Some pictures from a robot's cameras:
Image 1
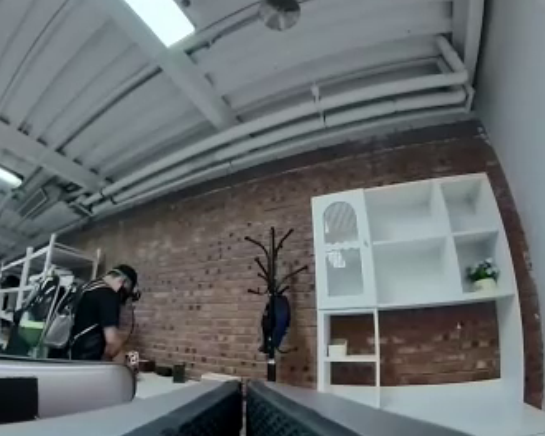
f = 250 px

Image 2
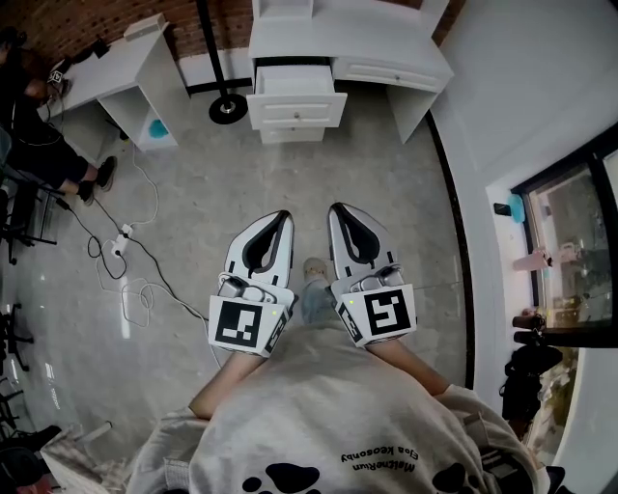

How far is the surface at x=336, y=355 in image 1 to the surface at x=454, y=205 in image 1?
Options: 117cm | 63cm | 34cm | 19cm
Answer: 117cm
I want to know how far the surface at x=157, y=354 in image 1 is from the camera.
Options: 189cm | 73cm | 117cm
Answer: 189cm
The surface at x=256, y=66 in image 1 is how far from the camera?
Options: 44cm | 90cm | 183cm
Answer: 183cm
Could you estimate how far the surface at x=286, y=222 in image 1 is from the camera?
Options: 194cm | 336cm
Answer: 194cm
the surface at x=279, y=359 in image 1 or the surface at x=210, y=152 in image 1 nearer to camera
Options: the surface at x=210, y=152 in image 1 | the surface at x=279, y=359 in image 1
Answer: the surface at x=279, y=359 in image 1
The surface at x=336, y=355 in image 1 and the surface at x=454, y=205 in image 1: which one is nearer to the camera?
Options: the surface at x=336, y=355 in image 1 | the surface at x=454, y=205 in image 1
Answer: the surface at x=336, y=355 in image 1
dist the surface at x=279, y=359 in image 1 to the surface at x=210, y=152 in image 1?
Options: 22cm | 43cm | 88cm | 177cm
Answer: 177cm
